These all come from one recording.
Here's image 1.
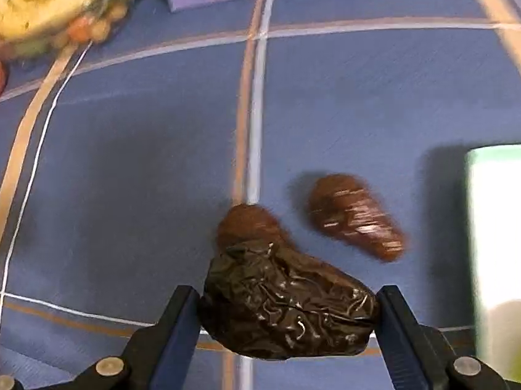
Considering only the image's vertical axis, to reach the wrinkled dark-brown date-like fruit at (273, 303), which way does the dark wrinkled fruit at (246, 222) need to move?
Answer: Down.
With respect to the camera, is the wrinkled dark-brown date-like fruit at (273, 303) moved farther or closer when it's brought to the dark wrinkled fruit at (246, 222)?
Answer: Farther.
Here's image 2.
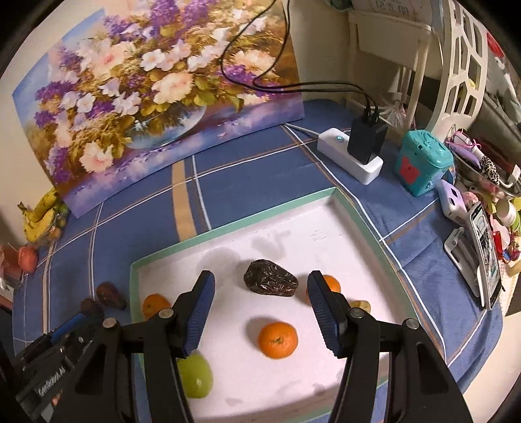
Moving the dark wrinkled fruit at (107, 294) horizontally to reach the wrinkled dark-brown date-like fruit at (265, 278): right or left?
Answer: Right.
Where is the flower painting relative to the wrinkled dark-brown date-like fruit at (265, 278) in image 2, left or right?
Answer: Left.
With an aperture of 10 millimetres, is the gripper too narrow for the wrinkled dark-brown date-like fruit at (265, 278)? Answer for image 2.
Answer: Yes.
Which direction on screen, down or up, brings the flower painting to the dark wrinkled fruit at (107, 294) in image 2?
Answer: Down.
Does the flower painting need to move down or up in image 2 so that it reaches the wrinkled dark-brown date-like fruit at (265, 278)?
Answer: Down.
